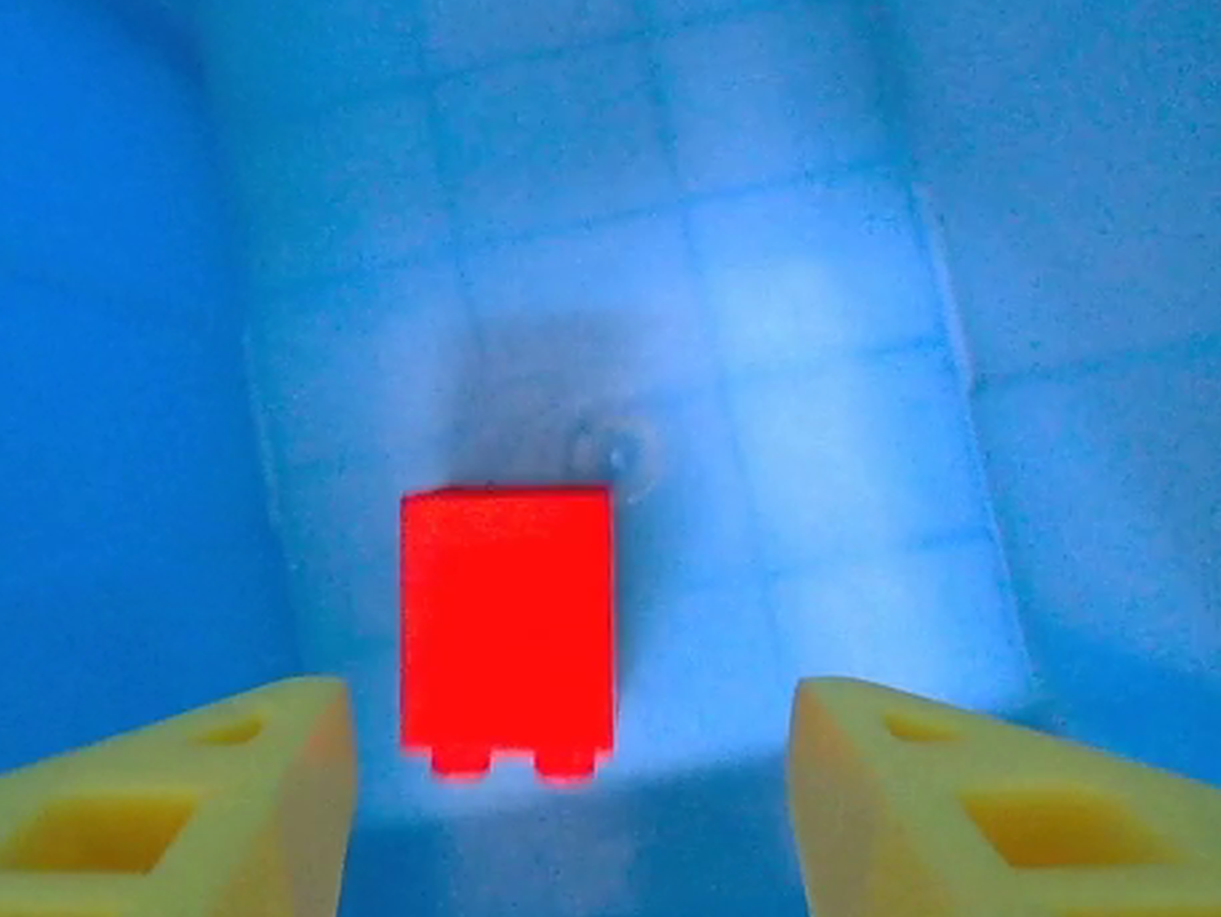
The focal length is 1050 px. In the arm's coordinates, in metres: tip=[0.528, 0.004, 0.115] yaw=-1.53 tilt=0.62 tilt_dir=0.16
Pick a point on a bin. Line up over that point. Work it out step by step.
Bin: at (819, 123)
Spot straight below the gripper: (603, 641)
Offset right in the picture ≈ 0.041 m
Offset up in the picture ≈ 0.087 m
Picture right, in the arm's axes = (cos(yaw), sin(yaw)) = (cos(-1.53), sin(-1.53)) = (0.041, -0.999)
Picture up, in the arm's axes = (-sin(yaw), cos(yaw)) = (0.999, 0.041)
Move = offset right × picture right + offset up × picture up = 0.041 × (0.041, -0.999) + 0.087 × (0.999, 0.041) = (0.089, -0.037) m
Goal = tip + move = (0.528, 0.004) + (0.089, -0.037) = (0.617, -0.033) m
Length of the move = √(0.089² + (-0.037)²) = 0.096 m
Lined up already (within 0.02 m)? 0.096 ≥ 0.02, so no
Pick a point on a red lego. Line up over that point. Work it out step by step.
Red lego: at (505, 569)
Spot straight below the gripper: (603, 641)
Offset right in the picture ≈ -0.014 m
Offset up in the picture ≈ 0.011 m
Picture right, in the arm's axes = (cos(yaw), sin(yaw)) = (cos(-1.53), sin(-1.53)) = (0.041, -0.999)
Picture up, in the arm's axes = (-sin(yaw), cos(yaw)) = (0.999, 0.041)
Move = offset right × picture right + offset up × picture up = -0.014 × (0.041, -0.999) + 0.011 × (0.999, 0.041) = (0.010, 0.014) m
Goal = tip + move = (0.528, 0.004) + (0.010, 0.014) = (0.538, 0.018) m
Length of the move = √(0.010² + 0.014²) = 0.017 m
Lined up already (within 0.02 m)? 0.017 < 0.02, so yes
